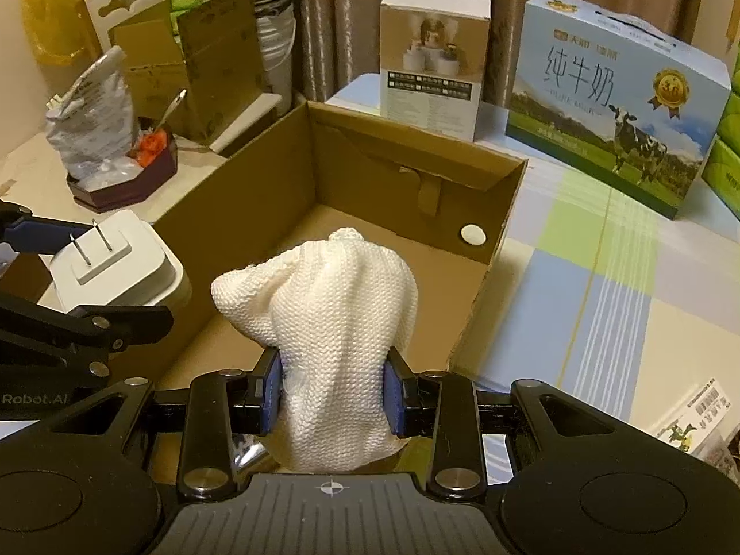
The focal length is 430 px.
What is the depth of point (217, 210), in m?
0.341
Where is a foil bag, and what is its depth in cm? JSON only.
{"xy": [103, 142], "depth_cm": 98.0}
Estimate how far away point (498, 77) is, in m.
1.321
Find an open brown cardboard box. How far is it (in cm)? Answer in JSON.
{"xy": [390, 177], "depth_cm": 39.7}
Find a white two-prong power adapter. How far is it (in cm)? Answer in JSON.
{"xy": [114, 269], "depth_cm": 18.2}
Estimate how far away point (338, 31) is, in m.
1.494
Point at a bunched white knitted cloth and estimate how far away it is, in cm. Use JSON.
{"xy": [332, 315], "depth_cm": 12.2}
